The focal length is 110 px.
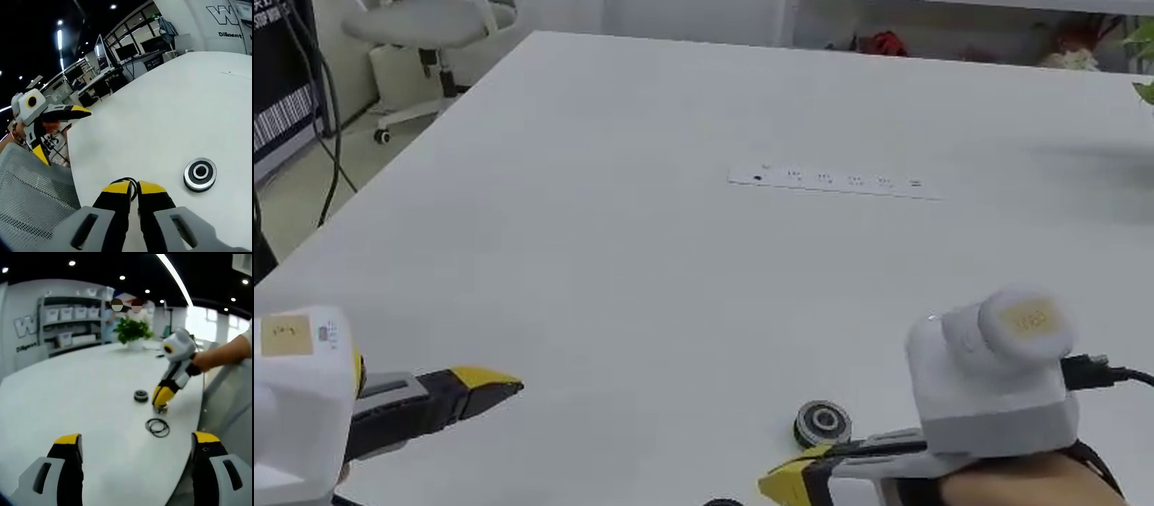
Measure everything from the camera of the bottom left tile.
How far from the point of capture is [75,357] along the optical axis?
853 mm

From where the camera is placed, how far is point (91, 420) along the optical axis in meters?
0.244

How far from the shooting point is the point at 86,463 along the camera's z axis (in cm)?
14.5

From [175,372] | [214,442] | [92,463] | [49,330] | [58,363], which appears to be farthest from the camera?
[49,330]

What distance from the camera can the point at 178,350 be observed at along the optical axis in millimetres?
231

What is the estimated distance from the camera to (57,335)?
1949mm

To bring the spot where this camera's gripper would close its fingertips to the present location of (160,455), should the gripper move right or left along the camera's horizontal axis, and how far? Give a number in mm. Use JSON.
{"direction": "right", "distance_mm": 45}

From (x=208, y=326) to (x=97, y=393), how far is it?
215.13 inches

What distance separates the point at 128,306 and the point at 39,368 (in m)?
3.240

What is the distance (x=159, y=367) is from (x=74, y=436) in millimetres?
549

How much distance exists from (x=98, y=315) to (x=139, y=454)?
9.352 ft

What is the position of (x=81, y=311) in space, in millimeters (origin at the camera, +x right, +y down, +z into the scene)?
(-943, -1404, 1840)

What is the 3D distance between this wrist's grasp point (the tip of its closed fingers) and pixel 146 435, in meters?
0.108

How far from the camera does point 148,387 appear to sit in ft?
1.279

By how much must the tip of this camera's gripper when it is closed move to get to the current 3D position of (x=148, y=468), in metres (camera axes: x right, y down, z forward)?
(0.022, 0.084, 0.027)

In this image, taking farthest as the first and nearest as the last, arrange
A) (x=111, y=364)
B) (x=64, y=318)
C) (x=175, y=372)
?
1. (x=64, y=318)
2. (x=111, y=364)
3. (x=175, y=372)

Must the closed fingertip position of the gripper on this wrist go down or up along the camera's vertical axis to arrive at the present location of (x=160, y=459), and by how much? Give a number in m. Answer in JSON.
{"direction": "down", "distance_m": 0.077}

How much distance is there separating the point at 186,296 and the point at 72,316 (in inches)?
151.43

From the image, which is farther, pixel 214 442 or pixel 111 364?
pixel 111 364

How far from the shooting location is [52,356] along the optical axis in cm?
218.0

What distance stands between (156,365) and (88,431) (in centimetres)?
51.1

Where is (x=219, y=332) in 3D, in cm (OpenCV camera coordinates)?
(401.4, -215.2, 329.2)

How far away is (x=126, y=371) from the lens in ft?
1.717

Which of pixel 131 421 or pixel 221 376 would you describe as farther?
pixel 221 376

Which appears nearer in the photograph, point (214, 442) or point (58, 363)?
point (214, 442)

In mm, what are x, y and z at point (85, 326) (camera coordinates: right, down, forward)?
(-1101, -1442, 2630)

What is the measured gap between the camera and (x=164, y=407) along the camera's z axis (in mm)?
259
